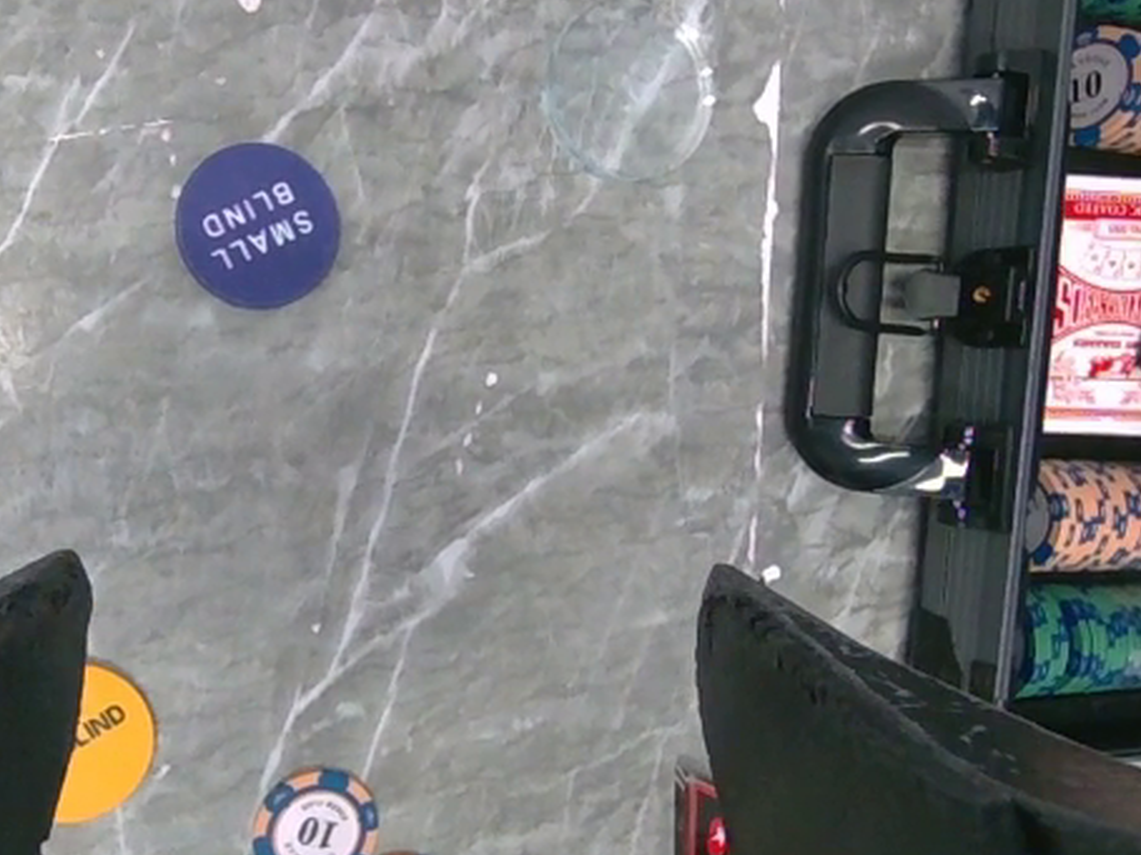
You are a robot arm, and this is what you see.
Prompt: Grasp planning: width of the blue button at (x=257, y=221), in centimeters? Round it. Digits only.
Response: 5

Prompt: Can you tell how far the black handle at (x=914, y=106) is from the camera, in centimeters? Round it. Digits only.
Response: 35

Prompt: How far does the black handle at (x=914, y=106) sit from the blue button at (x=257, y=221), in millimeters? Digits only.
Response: 216

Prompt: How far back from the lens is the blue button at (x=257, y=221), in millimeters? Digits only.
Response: 316

